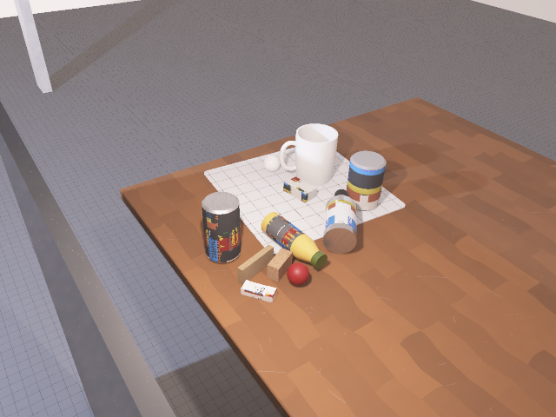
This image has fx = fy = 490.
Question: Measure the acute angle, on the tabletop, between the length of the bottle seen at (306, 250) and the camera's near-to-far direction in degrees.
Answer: 41

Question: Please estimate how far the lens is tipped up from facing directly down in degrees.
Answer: 54

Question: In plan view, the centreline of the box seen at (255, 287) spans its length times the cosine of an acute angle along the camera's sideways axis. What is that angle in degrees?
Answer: 20

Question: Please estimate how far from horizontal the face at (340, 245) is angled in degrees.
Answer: 90

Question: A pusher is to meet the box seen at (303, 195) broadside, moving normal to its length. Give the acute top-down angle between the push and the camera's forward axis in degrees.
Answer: 45

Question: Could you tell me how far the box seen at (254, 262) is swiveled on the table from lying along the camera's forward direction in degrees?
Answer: 39

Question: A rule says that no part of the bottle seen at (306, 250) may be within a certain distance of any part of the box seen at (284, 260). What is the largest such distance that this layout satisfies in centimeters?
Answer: 0.6

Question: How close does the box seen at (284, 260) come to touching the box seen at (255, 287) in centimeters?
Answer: 2.7

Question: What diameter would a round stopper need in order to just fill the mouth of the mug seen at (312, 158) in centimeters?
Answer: 8.5

